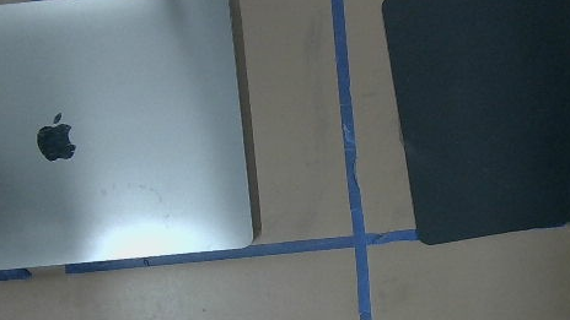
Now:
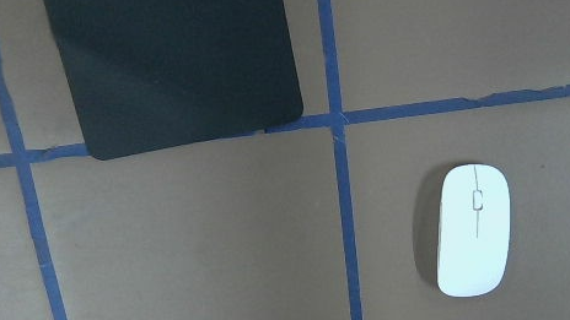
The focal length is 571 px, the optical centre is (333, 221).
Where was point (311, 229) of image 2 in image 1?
out of view
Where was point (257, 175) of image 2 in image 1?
[563, 263]
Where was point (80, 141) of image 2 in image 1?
[412, 227]
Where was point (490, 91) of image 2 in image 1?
out of view
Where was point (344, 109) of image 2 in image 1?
out of view
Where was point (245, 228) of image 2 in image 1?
[547, 312]
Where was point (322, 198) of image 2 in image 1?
out of view
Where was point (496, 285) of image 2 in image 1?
out of view
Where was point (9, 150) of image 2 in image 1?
[351, 233]
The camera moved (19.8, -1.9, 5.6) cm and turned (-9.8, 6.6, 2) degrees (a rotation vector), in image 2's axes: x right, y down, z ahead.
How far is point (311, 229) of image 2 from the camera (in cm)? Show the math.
In image 1: out of view, so can't triangulate
Depth by eye: about 46.6 cm
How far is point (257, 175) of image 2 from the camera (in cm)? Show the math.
In image 1: (563, 263)
Lens distortion: small
Corrected for the turn = (563, 263) rotated by (9.8, -6.6, -2) degrees = (490, 159)
Disparity in x = 490 - 257 = 233 px
Pixels from centre = 490 - 333 = 157 px
Depth = (focal length * move right - pixels from centre * move ahead) / disparity = (571 * 19.8 - 157 * 5.6) / 233 = (11305.8 - 879.2) / 233 = 10426.6 / 233 = 44.7 cm
